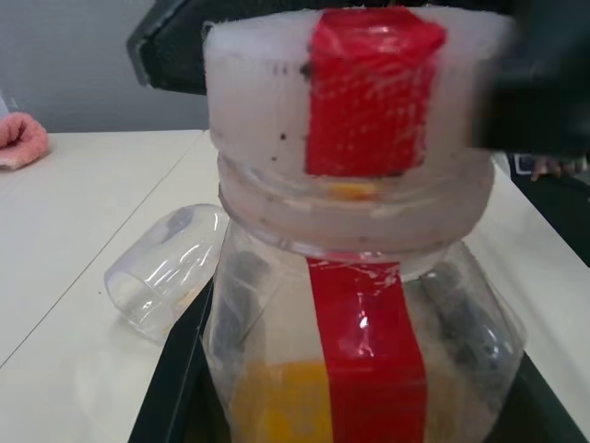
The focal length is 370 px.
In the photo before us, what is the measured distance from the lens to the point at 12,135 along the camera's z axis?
544mm

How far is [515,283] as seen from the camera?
0.27 m

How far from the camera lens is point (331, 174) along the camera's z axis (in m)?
0.07

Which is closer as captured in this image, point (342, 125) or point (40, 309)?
point (342, 125)

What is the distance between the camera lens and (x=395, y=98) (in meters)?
0.06

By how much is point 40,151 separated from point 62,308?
1.279 feet

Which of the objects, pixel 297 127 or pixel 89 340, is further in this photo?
pixel 89 340

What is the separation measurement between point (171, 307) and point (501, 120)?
8.49 inches

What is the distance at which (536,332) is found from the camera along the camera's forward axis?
9.07 inches

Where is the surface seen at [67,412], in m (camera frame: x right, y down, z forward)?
(-0.131, 0.108, 0.202)

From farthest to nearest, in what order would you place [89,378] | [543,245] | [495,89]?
1. [543,245]
2. [89,378]
3. [495,89]

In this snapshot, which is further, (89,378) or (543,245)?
(543,245)

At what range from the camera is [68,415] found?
0.655ft

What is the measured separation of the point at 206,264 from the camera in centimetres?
24.6

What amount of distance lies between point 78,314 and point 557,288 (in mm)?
354

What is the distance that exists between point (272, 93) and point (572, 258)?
32.0 centimetres

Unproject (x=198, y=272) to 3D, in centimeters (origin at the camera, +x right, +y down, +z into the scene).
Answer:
(-6.6, 3.3, 24.1)

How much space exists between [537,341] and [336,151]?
0.23m

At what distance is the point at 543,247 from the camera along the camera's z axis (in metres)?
0.30

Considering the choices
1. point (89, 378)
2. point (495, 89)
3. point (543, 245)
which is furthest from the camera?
point (543, 245)

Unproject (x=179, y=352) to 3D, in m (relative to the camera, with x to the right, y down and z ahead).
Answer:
(-0.021, 0.023, 0.064)

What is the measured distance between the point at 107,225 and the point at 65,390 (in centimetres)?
19.2

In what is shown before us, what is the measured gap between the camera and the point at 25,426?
196mm
